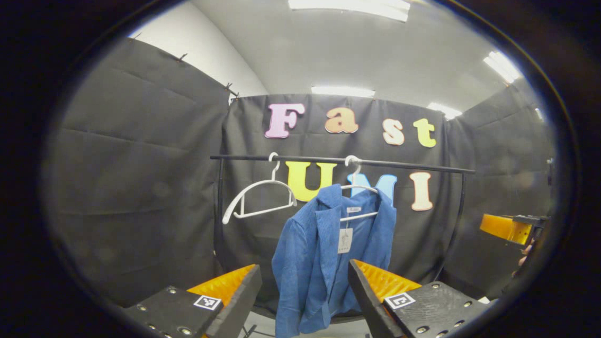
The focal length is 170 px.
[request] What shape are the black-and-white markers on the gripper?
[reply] The markers are square.
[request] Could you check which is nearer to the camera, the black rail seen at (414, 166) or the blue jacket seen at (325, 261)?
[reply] the blue jacket
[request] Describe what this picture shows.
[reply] A wide-angle view from a gripper shows a blue jacket and an empty white hanger on a dark rail, with colourful letters on a black cloth backdrop behind them.
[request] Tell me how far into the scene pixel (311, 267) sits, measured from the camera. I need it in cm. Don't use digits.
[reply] thirty-six centimetres
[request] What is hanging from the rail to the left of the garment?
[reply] It is an empty white clothes hanger.
